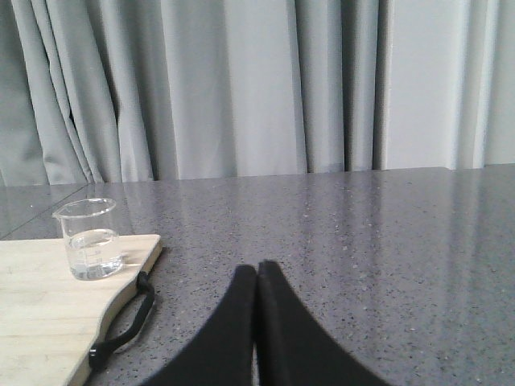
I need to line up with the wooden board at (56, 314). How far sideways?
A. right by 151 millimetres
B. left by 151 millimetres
B

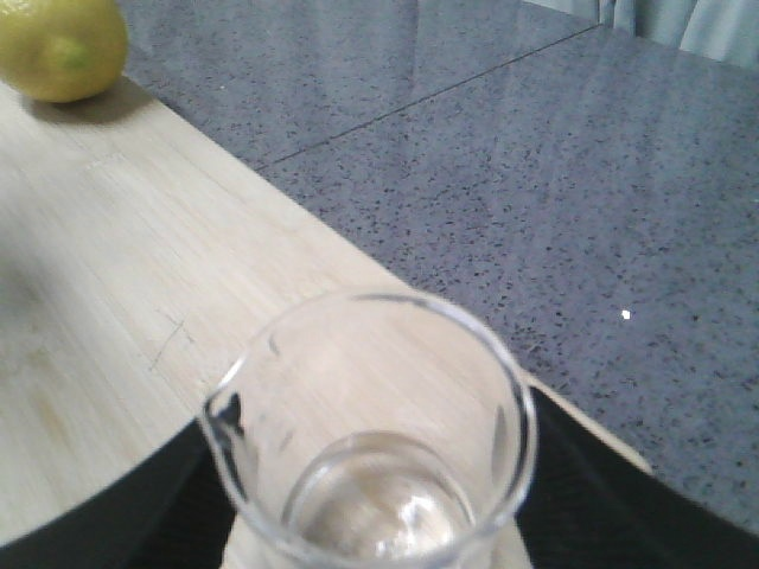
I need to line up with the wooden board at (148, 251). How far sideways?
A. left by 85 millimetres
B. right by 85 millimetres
A

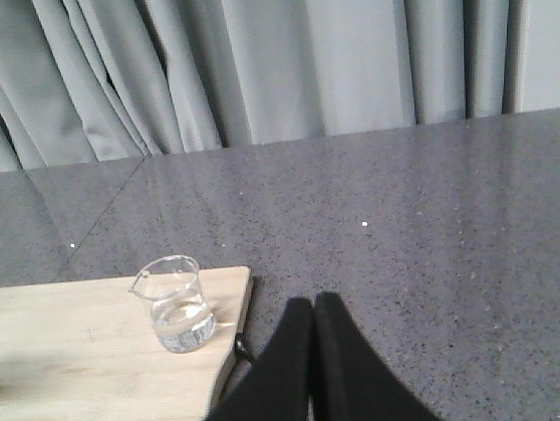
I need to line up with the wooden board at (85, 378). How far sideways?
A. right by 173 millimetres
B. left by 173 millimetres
B

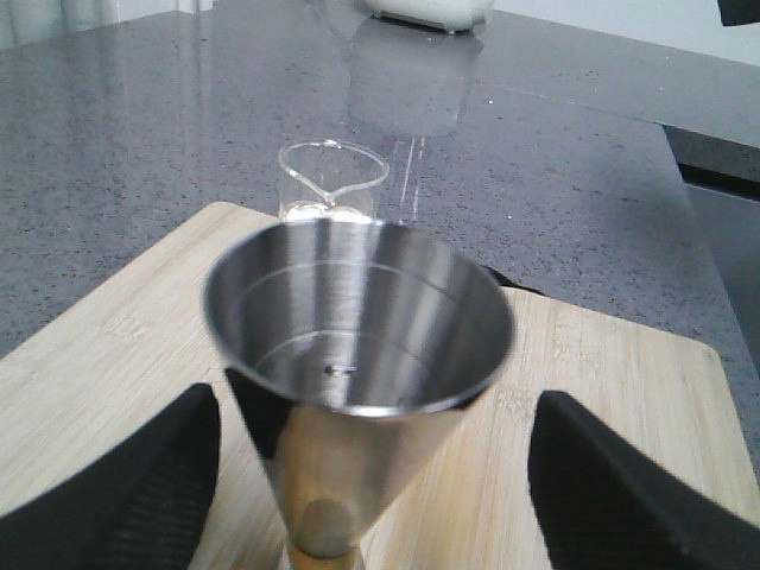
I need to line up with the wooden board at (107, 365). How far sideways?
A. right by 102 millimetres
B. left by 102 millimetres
B

